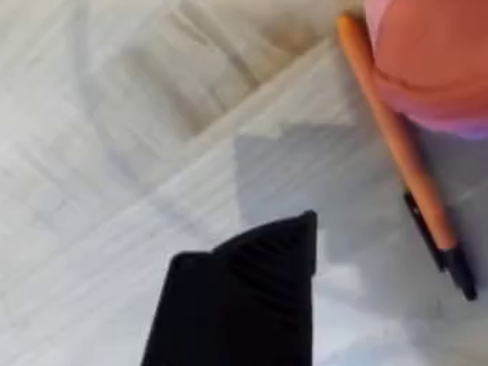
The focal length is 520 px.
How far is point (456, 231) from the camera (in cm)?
24.8
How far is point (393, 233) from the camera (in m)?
0.250
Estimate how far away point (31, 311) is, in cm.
28.1
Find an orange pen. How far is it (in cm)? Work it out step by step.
Location: (406, 176)
Opposite edges: (343, 15), (468, 299)
Apparent size = √((468 - 343)² + (299 - 15)²) = 310 px
Physical size ≈ 14.6 cm
Distance = focal length × physical size / apparent size = 520 × 14.6 / 310 = 24.5 cm
